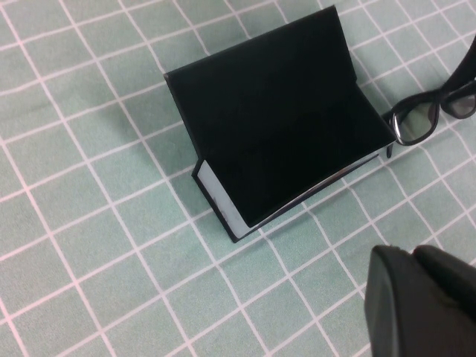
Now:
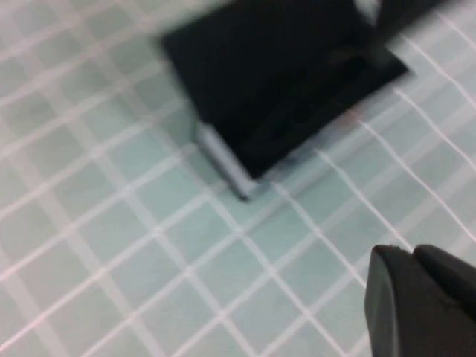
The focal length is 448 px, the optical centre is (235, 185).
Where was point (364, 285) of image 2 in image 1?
[322, 331]
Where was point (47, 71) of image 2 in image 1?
[54, 73]
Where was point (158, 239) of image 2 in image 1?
[139, 257]
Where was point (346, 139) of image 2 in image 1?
[325, 191]
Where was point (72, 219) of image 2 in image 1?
[56, 224]
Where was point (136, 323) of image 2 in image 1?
[106, 337]
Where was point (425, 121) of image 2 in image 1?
[395, 187]
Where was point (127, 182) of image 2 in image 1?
[116, 197]
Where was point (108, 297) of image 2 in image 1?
[80, 308]
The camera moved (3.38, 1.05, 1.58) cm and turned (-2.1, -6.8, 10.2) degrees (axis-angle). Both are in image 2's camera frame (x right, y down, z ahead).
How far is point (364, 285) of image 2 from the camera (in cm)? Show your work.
In image 1: (322, 331)
Lens distortion: small
With the camera's turn undone = (322, 331) rotated by (2.1, 6.8, -10.2) degrees = (401, 295)
Parallax in x = 401 - 364 = 37 px
Pixels from centre = 401 - 235 = 166 px
Depth = (focal length * move right - pixels from centre * move ahead) / parallax = (448 * 3.38 - 166 * 1.58) / 37 = (1514.24 - 262.28) / 37 = 1251.96 / 37 = 33.8 cm
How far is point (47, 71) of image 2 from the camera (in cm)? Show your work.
In image 1: (54, 73)
Lens distortion: small
With the camera's turn undone = (54, 73) rotated by (2.1, 6.8, -10.2) degrees = (94, 89)
Parallax in x = 94 - 47 = 47 px
Pixels from centre = 94 - 235 = -141 px
Depth = (focal length * move right - pixels from centre * move ahead) / parallax = (448 * 3.38 - (-141) * 1.58) / 47 = (1514.24 - (-222.78)) / 47 = 1737.02 / 47 = 37.0 cm
